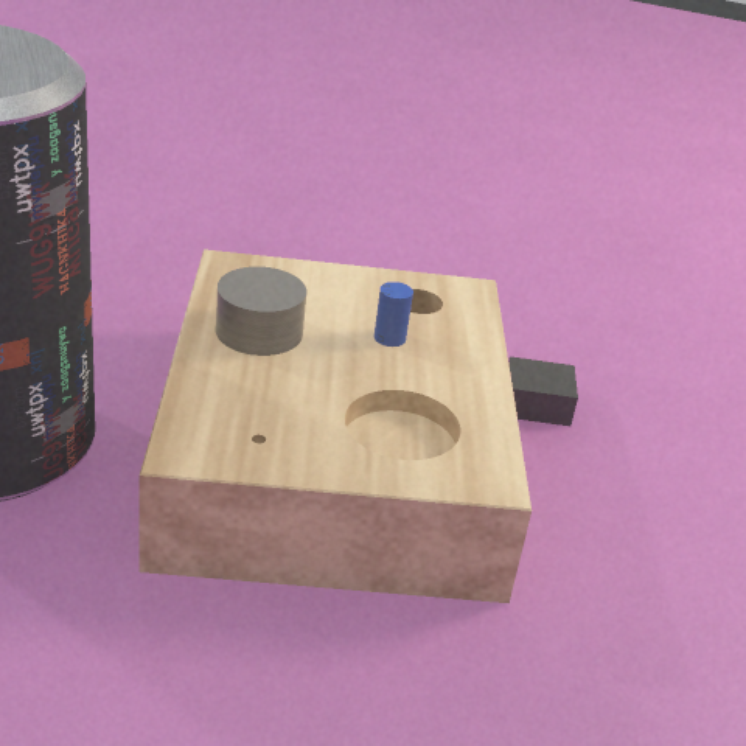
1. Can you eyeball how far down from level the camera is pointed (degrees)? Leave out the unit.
34
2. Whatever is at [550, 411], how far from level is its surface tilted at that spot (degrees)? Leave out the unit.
90
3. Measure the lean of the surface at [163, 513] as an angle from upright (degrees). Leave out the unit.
0
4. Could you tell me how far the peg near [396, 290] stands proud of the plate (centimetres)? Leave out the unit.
2
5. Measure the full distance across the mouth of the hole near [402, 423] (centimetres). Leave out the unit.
3
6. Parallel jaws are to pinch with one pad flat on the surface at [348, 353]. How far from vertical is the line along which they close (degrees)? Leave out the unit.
0
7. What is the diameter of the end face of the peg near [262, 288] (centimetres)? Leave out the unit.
3
